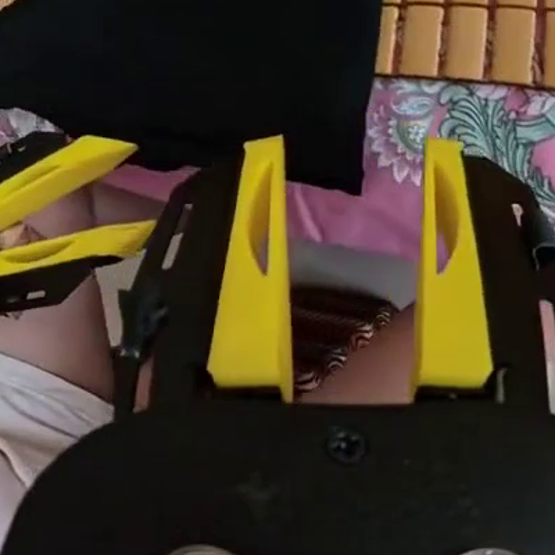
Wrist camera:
Which object, point column 229, row 297 or point column 446, row 111, has more distance to the camera? Answer: Probably point column 446, row 111.
From this vantage point, how far off is point column 126, row 169, in mm? Answer: I'd say 337 millimeters.
what depth is point column 52, row 318 at
(Unit: mm) Answer: That's 390 millimeters.
Point column 329, row 183 is how far from the camera, in mm? Answer: It's about 207 millimeters away.
Find the real distance, not the image one, between point column 52, row 318 and point column 329, row 183. (Unit: mm) Answer: About 337 millimeters.
What distance separates point column 321, row 100 from the camera, in mm? Answer: 191 millimeters from the camera.
How much distance separates the camera from point column 301, row 72, in mm? Answer: 192 millimeters from the camera.
